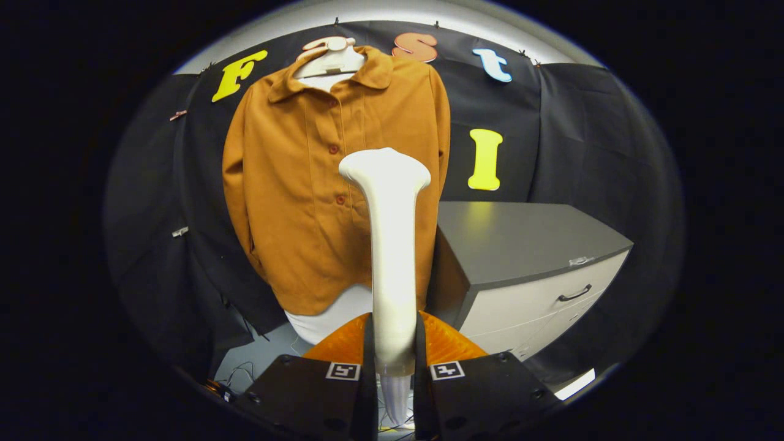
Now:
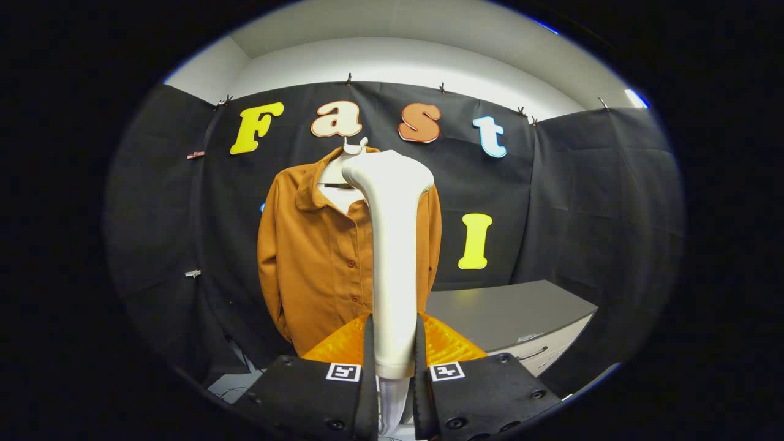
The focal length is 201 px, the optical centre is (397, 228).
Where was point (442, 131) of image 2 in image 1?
[440, 54]
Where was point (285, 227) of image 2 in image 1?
[255, 126]
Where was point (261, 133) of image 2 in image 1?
[243, 77]
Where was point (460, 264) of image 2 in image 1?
[471, 183]
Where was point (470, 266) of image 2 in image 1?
[481, 186]
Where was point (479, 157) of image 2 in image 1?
[482, 78]
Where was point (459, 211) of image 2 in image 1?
[465, 125]
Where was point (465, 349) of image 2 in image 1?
on the gripper
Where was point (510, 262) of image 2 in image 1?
[523, 192]
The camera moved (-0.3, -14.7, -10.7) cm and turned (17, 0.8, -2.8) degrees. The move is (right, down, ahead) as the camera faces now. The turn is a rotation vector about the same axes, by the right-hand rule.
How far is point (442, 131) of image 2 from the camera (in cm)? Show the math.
In image 1: (440, 54)
Lens distortion: too large to triangulate
Depth by eye ≈ 88.2 cm
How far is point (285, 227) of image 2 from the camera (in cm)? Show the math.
In image 1: (255, 126)
Lens distortion: too large to triangulate
Depth by eye ≈ 41.7 cm
